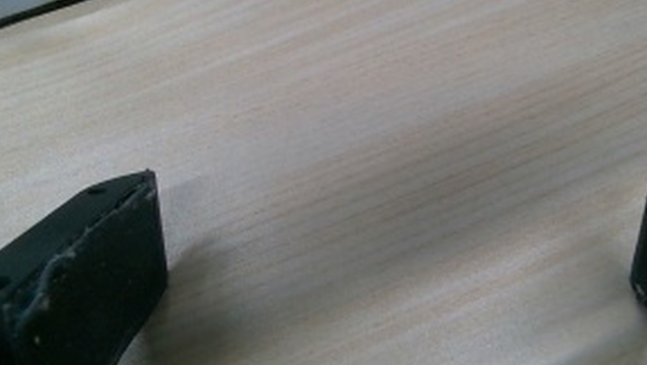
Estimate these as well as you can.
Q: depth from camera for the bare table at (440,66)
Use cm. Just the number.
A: 11.9
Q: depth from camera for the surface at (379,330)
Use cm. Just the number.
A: 9.4
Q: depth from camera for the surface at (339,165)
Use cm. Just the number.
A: 10.9
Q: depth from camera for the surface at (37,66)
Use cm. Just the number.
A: 12.5
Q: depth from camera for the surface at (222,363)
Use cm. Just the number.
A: 9.4
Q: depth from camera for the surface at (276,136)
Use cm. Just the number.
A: 11.3
